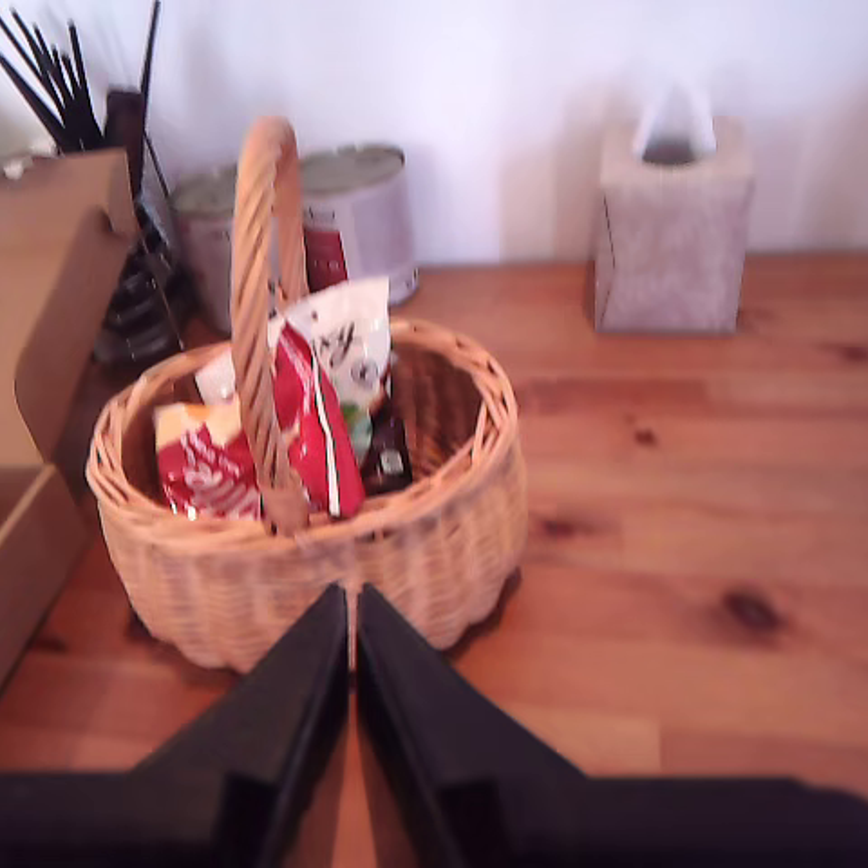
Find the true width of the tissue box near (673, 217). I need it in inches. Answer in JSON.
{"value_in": 3.8}
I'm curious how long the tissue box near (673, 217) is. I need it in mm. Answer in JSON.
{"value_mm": 176}
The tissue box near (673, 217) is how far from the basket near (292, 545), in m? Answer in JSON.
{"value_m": 0.380}
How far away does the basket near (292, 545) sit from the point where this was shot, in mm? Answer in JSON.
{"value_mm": 334}
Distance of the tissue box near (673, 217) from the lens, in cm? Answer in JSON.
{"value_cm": 55.3}
